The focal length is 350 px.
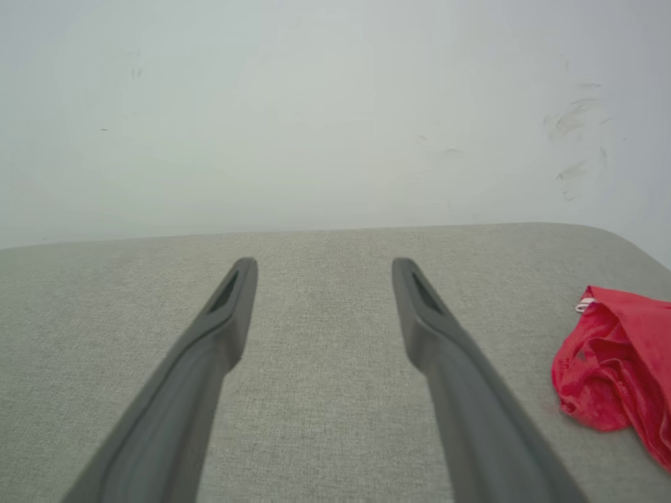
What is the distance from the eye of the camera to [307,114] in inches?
23.68

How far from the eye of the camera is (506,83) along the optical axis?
557mm

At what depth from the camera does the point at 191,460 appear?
0.06m

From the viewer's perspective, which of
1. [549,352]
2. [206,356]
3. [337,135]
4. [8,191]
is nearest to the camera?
[206,356]

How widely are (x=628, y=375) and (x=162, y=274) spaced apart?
470mm

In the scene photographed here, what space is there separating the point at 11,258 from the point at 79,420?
0.47 meters

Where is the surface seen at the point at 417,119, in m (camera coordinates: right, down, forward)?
(0.142, -0.230, 0.594)

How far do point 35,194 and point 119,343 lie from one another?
646 millimetres

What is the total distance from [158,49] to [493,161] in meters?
0.62

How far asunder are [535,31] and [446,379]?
642mm

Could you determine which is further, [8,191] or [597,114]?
[8,191]

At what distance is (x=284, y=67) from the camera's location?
1.862ft

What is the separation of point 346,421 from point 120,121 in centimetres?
68.2

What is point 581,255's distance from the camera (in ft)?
1.35

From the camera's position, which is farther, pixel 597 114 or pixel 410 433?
pixel 597 114

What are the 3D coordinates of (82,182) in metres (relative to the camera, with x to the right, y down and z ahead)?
(-0.540, -0.147, 0.695)

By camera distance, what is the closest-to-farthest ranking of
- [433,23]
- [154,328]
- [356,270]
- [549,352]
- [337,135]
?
[549,352], [154,328], [356,270], [433,23], [337,135]

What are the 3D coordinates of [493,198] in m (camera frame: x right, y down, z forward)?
(0.297, -0.101, 0.652)

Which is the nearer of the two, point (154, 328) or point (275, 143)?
point (154, 328)

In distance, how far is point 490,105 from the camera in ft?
1.89

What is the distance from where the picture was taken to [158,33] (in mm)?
555

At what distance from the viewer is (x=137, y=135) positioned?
639mm

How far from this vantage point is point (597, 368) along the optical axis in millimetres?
240
